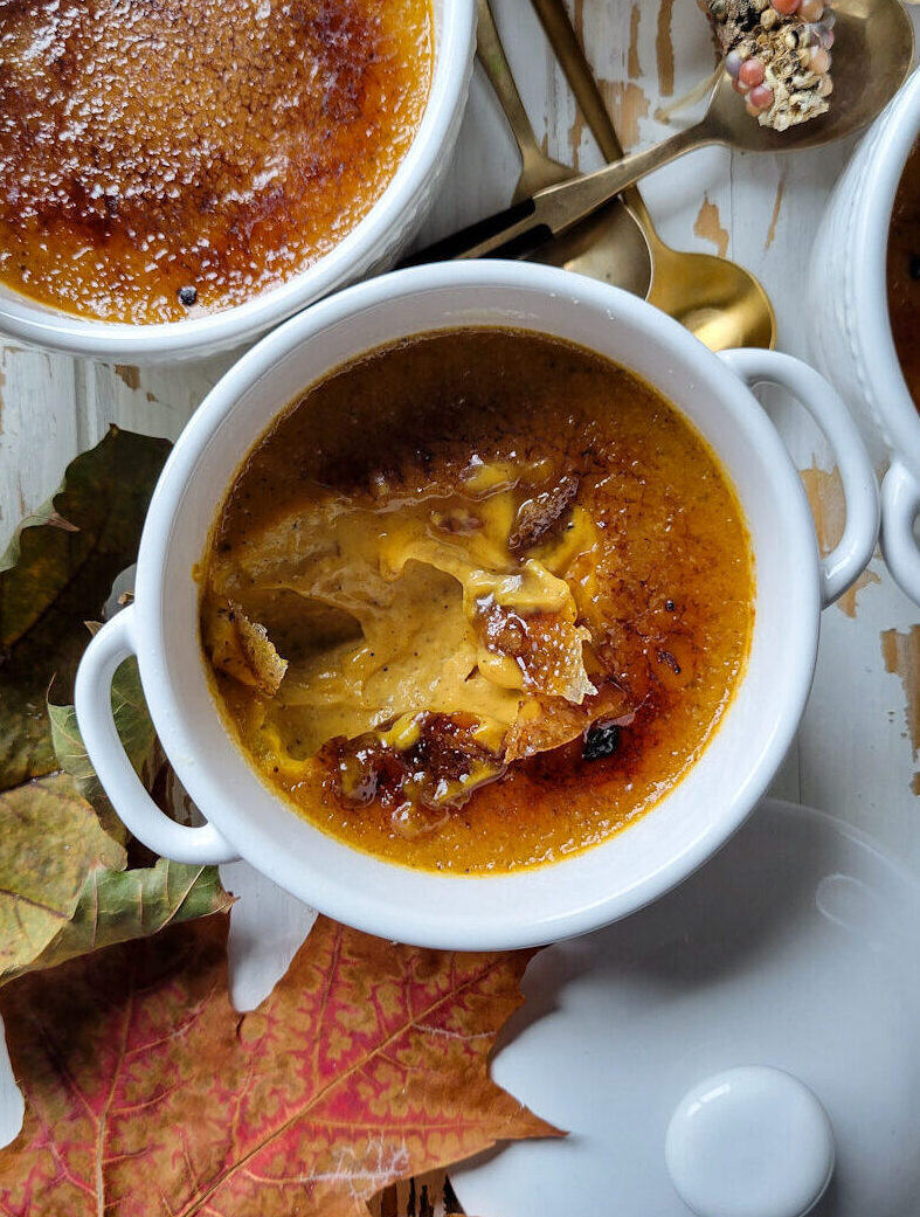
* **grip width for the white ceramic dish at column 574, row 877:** 10.9 cm
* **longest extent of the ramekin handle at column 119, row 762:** 3.7 cm
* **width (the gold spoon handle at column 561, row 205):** 0.8 cm
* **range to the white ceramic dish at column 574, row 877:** 31.8 cm
